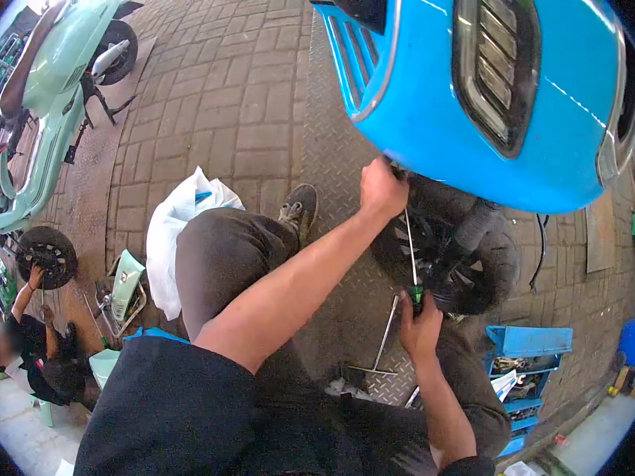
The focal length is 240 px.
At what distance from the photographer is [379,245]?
0.757 meters

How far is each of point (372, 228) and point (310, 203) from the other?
1.450ft

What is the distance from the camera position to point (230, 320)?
0.748 ft

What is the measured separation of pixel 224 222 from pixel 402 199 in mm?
258

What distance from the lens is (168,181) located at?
839 millimetres

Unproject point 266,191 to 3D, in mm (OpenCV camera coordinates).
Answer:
(-179, -162, 827)

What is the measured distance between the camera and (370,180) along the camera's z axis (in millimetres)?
371

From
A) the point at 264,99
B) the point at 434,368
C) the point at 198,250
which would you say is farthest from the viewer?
the point at 264,99

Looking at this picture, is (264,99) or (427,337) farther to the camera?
(264,99)

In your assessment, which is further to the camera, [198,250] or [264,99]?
[264,99]

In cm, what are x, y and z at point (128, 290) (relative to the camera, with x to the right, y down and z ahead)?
(-75.4, 21.8, 74.2)

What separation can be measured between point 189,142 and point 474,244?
1007 mm

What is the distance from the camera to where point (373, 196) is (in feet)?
1.160

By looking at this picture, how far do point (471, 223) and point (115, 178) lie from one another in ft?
4.298

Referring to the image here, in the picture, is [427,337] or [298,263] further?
[427,337]

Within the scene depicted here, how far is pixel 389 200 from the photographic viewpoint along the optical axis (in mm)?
344

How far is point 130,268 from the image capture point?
29.08 inches

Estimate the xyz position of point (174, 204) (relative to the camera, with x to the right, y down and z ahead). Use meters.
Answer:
(-0.447, -0.104, 0.663)

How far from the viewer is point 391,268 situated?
755mm

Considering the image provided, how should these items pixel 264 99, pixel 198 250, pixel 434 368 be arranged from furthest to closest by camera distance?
1. pixel 264 99
2. pixel 434 368
3. pixel 198 250

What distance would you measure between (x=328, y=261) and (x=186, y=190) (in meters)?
0.654

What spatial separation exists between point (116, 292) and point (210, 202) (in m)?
0.583

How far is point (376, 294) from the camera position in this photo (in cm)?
76.8
